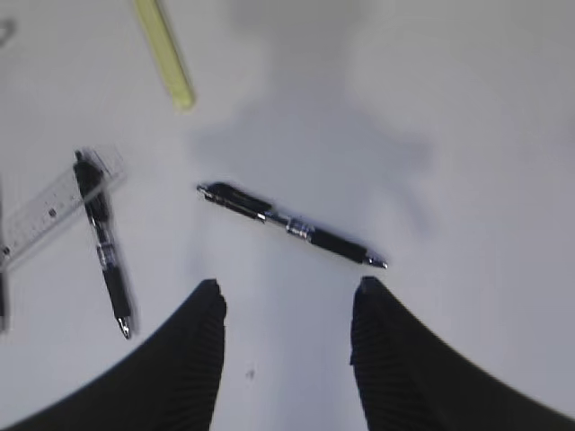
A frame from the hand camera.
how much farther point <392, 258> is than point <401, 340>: 8.6 in
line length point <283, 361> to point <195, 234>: 4.4 in
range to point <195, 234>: 13.2 in
